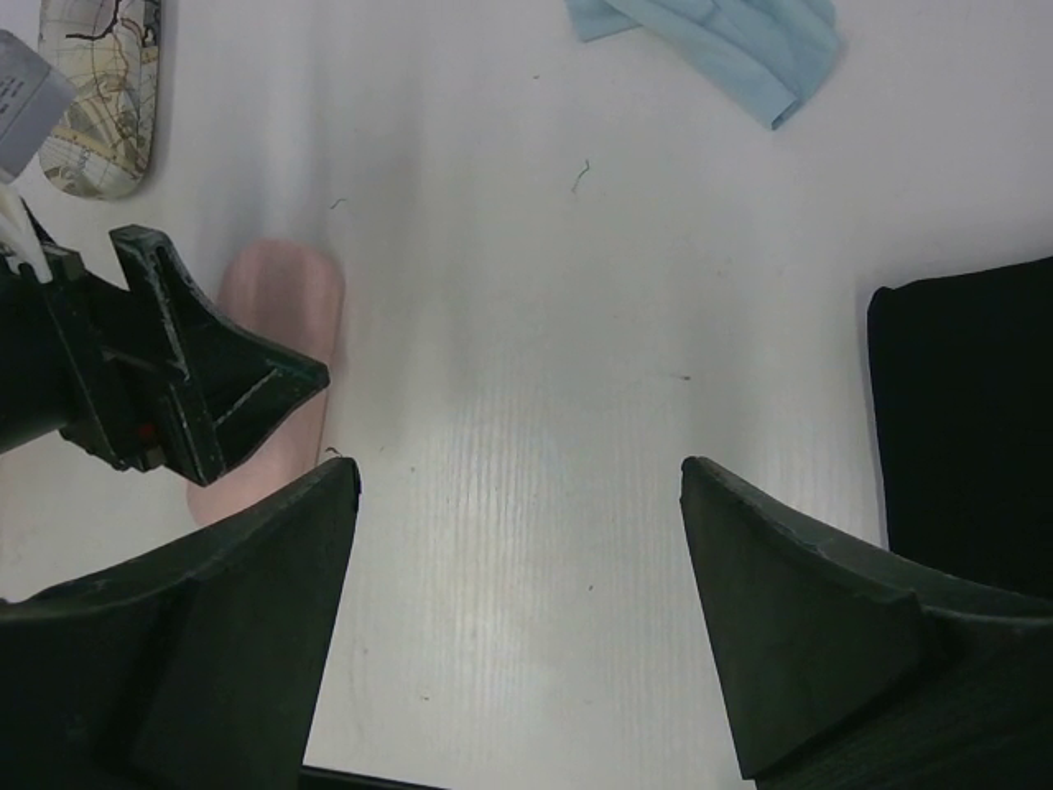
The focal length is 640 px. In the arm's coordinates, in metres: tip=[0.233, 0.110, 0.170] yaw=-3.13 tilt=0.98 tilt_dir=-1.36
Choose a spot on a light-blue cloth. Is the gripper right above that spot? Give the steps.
Light-blue cloth: at (769, 50)
Going straight down, the gripper lands at: (618, 453)
Offset right in the image ~ 0.071 m
Offset up in the image ~ 0.181 m
Image right, in the arm's axes = (cos(yaw), sin(yaw)) = (cos(-3.13), sin(-3.13)) = (-1.000, -0.012)
Image up, in the arm's axes = (-sin(yaw), cos(yaw)) = (0.012, -1.000)
Move = offset right * image right + offset up * image up = 0.071 * (-1.000, -0.012) + 0.181 * (0.012, -1.000) = (-0.069, -0.182) m
Goal = tip + move = (0.233, 0.110) + (-0.069, -0.182) = (0.164, -0.072) m
Length of the move = sqrt((-0.069)**2 + (-0.182)**2) = 0.195 m
Lined up (within 0.02 m)? 0.195 >= 0.02, so no
